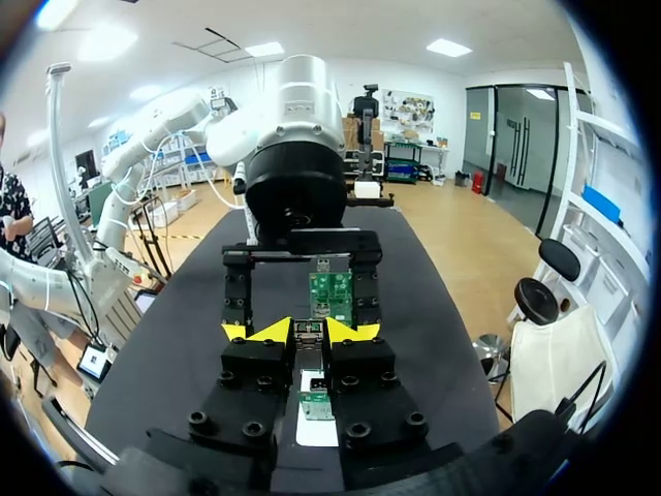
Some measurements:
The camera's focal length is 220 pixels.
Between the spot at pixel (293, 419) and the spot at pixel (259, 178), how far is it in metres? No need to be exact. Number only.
0.29

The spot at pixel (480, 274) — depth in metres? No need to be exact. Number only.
1.52

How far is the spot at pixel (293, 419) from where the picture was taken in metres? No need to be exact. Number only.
0.22

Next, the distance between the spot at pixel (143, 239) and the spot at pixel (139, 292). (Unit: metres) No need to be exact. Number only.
0.62

